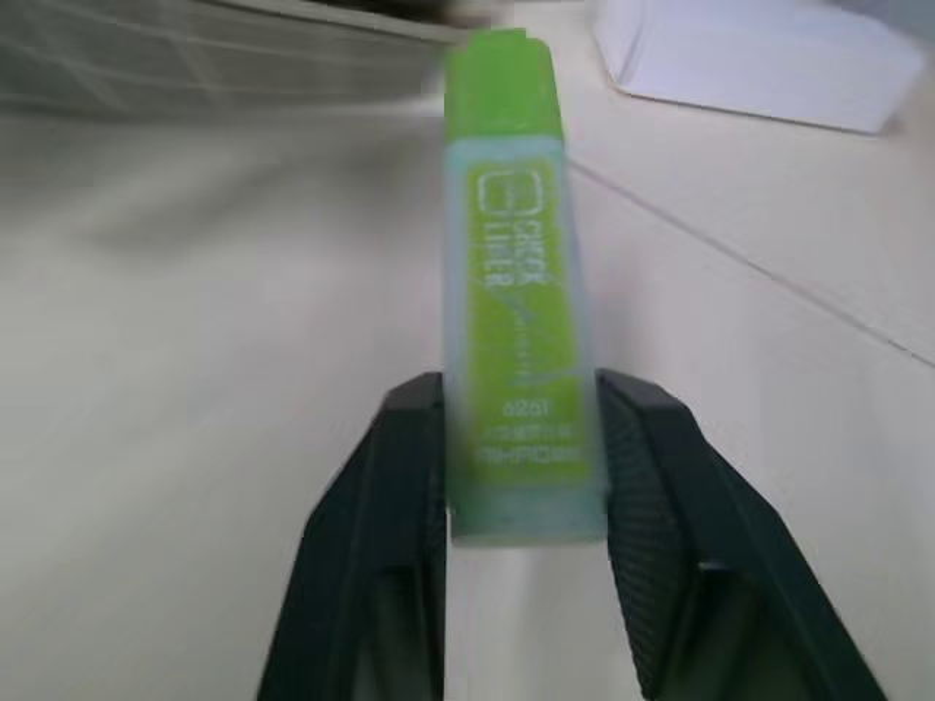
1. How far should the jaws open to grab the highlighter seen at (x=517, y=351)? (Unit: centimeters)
2.2 cm.
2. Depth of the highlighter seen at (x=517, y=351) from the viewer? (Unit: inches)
3.5 in.
